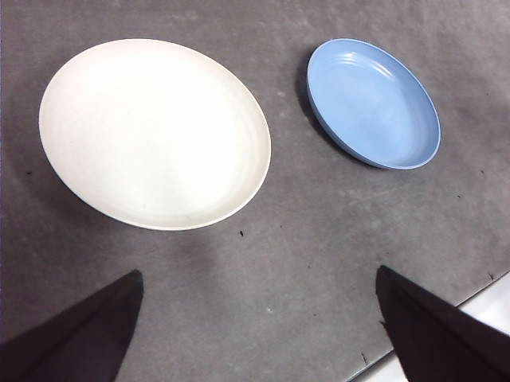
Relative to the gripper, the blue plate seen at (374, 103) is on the right.
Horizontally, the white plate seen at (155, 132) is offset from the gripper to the left.
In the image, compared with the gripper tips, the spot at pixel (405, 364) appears lower.
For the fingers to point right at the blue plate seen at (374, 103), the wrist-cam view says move up.
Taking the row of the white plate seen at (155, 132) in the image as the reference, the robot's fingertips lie below it.
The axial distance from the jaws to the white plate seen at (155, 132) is 9in.
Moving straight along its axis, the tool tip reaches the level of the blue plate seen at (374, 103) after 16in.
